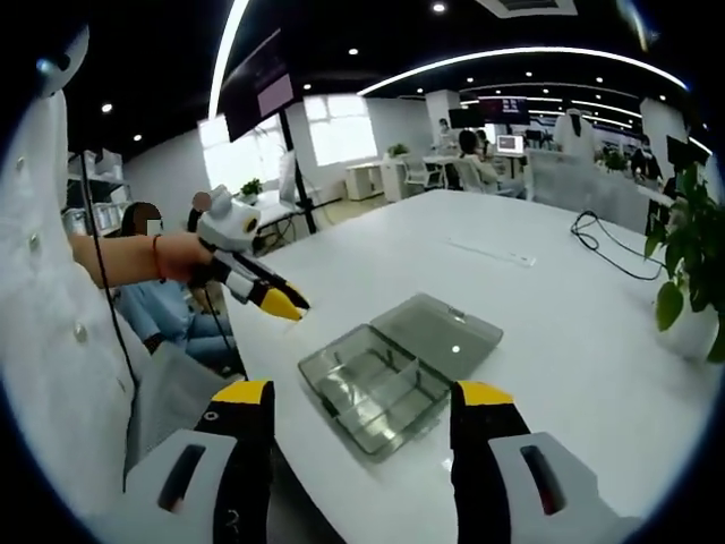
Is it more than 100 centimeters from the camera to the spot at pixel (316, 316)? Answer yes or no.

no

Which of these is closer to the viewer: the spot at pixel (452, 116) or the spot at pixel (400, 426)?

the spot at pixel (400, 426)

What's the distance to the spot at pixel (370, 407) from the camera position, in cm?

24.0 centimeters

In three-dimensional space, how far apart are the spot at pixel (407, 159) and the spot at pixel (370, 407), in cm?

380.7 centimeters

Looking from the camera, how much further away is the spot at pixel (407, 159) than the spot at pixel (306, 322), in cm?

296.6 centimeters

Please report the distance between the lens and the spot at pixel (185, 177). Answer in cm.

347.7 centimeters

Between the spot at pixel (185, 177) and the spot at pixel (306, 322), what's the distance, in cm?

502.5 centimeters

